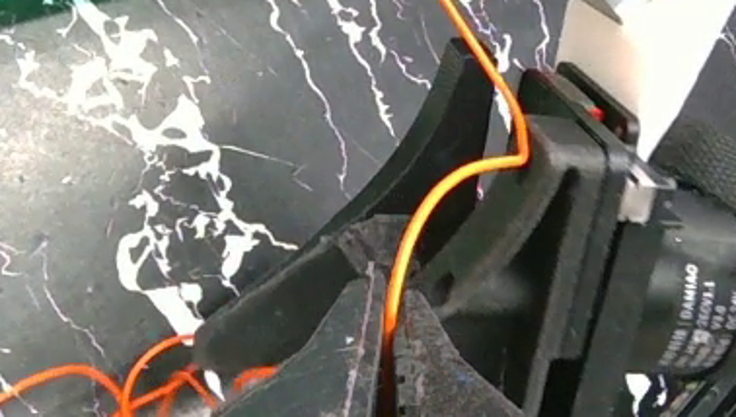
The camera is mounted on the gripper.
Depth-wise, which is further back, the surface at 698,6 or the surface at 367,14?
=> The surface at 367,14.
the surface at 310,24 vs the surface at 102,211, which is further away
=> The surface at 310,24.
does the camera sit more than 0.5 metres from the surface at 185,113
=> No.
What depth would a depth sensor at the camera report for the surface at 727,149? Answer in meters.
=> About 0.208 metres.
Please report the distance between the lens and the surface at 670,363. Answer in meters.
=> About 0.210 metres.
